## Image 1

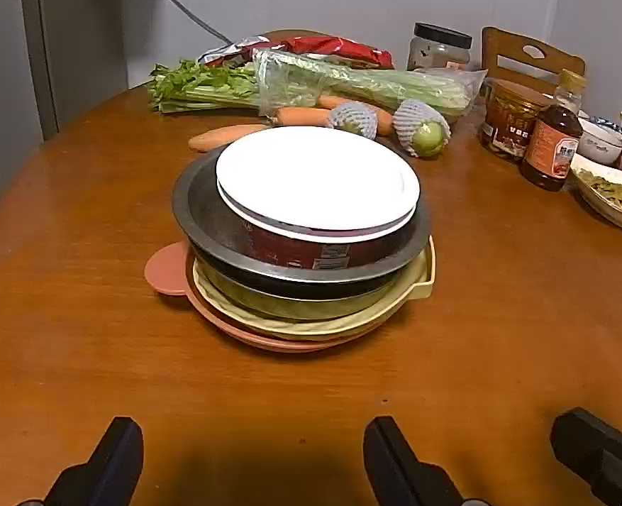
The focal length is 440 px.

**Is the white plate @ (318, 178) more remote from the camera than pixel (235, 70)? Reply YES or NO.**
NO

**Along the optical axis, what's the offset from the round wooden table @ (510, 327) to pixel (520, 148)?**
24.1 cm

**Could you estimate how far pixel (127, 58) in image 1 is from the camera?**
130.2 cm

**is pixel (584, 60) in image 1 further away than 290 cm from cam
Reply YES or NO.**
NO

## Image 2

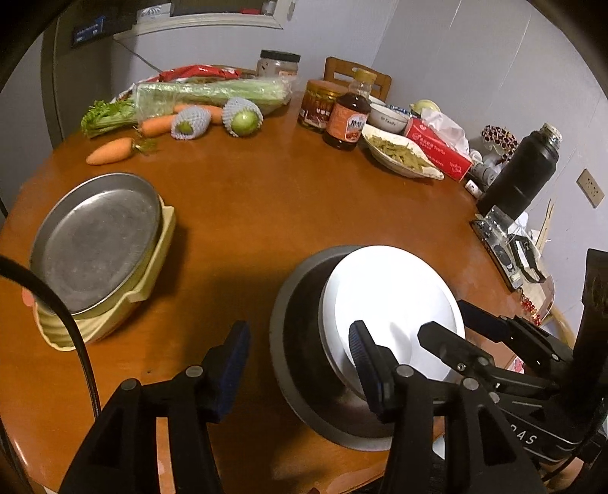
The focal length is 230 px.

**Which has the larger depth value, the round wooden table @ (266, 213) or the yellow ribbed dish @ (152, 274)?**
The round wooden table

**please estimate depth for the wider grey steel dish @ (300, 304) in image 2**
14.1 cm

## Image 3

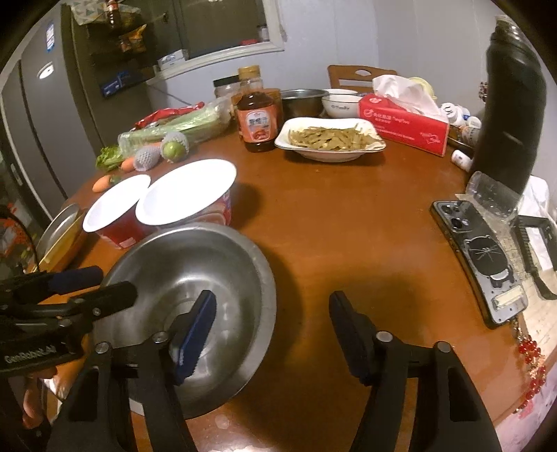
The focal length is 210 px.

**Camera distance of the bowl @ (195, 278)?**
17.2 cm

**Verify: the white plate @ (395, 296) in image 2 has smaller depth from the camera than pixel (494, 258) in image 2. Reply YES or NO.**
YES

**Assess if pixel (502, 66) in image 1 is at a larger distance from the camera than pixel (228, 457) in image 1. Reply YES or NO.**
YES

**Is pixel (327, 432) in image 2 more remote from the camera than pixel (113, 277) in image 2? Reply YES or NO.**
NO

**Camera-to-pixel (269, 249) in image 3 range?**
19.6 cm

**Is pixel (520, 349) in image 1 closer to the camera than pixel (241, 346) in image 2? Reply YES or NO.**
NO

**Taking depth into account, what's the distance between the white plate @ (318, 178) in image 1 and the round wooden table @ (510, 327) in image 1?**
17.3 cm

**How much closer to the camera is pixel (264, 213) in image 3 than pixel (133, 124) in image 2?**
6.5 cm

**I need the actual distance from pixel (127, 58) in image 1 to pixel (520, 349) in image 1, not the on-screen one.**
148.1 cm

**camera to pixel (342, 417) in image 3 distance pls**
9.3 cm

